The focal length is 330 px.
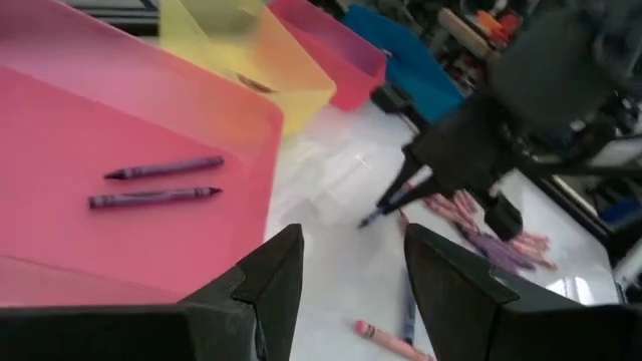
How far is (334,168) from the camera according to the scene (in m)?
0.396

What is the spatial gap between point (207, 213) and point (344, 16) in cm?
60.5

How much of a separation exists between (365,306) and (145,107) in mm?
263

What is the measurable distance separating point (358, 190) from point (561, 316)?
0.350 meters

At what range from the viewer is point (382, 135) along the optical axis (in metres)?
0.519

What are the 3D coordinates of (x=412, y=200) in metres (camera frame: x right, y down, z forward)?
(0.092, 0.017, 0.337)

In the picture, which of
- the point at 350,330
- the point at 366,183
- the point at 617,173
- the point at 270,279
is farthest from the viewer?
the point at 617,173

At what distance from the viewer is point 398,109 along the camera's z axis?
1.008 ft

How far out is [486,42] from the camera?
7.183 ft

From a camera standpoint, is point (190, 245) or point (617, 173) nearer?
point (190, 245)

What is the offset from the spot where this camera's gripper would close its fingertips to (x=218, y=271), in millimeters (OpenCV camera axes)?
(-88, 45, 128)

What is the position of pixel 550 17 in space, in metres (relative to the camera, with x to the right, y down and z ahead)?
(0.147, -0.108, 0.208)

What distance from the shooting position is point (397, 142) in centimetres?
53.0

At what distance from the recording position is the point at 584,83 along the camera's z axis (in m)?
0.205

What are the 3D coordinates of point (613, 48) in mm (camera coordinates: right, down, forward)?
(177, -83, 197)

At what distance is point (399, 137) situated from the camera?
54.7 cm

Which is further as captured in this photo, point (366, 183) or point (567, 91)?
point (366, 183)

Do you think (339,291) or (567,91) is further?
(339,291)

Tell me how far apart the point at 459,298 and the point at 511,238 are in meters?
0.265

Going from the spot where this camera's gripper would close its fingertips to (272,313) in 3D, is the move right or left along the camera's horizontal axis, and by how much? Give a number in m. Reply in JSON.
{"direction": "left", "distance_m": 0.021}

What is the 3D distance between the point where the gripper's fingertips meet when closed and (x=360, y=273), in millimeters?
212

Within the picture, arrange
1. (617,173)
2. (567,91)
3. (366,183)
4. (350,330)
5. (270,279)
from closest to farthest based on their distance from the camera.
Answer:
(270,279) < (567,91) < (350,330) < (366,183) < (617,173)

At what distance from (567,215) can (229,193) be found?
790 millimetres

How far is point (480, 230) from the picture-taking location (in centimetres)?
48.0

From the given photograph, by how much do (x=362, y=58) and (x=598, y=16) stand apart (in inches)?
15.41

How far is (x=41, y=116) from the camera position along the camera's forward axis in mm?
243

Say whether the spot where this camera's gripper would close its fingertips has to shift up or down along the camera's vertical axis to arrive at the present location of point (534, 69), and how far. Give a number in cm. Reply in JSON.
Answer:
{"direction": "up", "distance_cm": 9.6}
